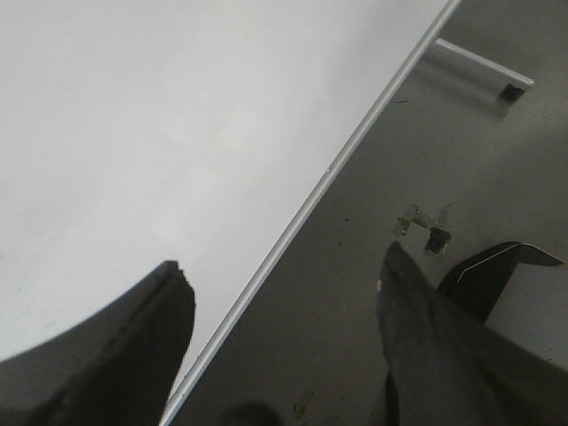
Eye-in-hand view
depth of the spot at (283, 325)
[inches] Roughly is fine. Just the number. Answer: 40
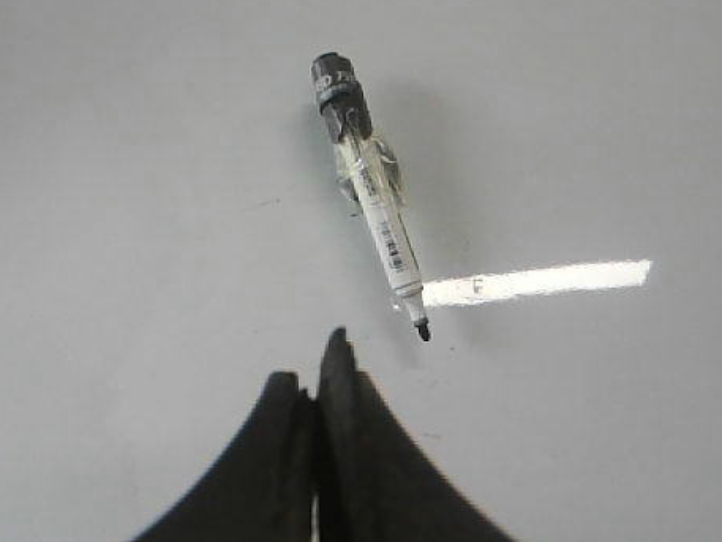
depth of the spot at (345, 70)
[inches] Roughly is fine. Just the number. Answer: 14
